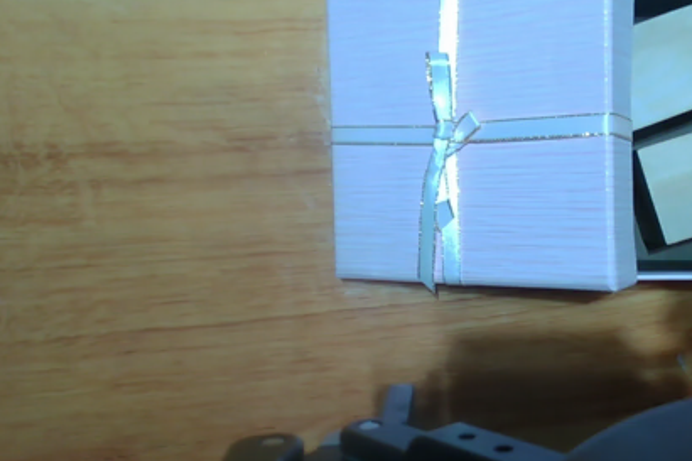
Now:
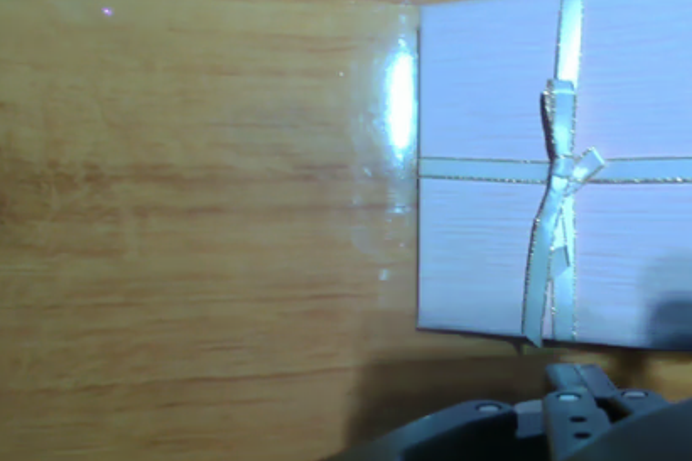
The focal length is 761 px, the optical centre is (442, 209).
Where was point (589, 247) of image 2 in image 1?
[471, 200]
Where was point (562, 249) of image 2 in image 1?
[446, 202]
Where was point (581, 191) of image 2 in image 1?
[462, 151]
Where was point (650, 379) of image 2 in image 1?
[556, 319]
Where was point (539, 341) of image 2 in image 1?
[432, 286]
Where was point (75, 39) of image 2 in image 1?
[30, 33]
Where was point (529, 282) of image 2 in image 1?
[421, 234]
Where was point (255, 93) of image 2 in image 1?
[190, 74]
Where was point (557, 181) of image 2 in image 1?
[439, 143]
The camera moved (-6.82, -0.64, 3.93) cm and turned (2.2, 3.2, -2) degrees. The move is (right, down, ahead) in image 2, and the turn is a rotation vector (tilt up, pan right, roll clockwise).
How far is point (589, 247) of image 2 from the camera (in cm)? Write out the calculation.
Match in image 1: (471, 200)
Lens distortion: small
With the camera's turn undone = (471, 200) rotated by (-2.2, -3.2, 2) degrees = (428, 229)
Disparity in x = 428 - 589 = -161 px
Pixels from centre = 428 - 442 = -14 px
Depth = (focal length * move right - pixels from centre * move ahead) / disparity = (761 * (-6.82) - (-14) * 3.93) / (-161) = (-5190.02 - (-55.02)) / (-161) = -5135 / (-161) = 31.9 cm
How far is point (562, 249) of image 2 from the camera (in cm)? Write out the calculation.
Match in image 1: (446, 202)
Lens distortion: small
With the camera's turn undone = (446, 202) rotated by (-2.2, -3.2, 2) degrees = (403, 231)
Disparity in x = 403 - 562 = -159 px
Pixels from centre = 403 - 442 = -39 px
Depth = (focal length * move right - pixels from centre * move ahead) / disparity = (761 * (-6.82) - (-39) * 3.93) / (-159) = (-5190.02 - (-153.27)) / (-159) = -5036.75 / (-159) = 31.7 cm
